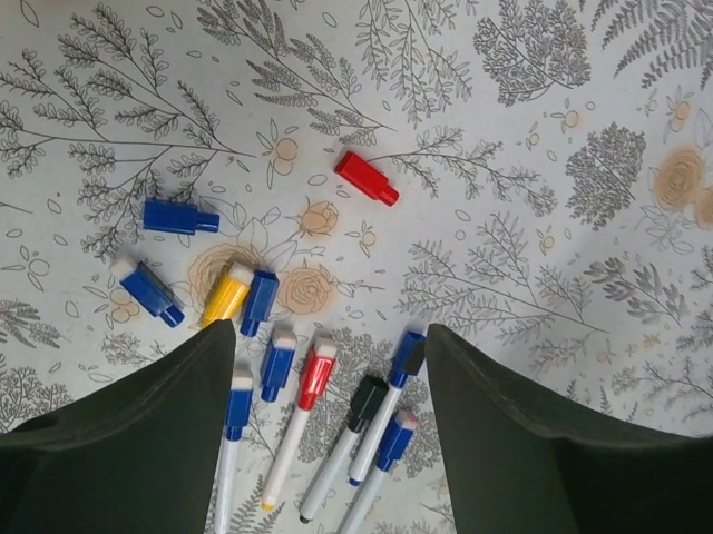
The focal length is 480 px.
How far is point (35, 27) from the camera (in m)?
0.19
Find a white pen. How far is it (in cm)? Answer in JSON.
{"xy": [408, 361], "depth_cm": 27.5}
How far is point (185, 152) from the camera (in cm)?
21.8
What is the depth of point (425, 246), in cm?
26.8
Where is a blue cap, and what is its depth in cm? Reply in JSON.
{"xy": [175, 217], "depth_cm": 21.4}
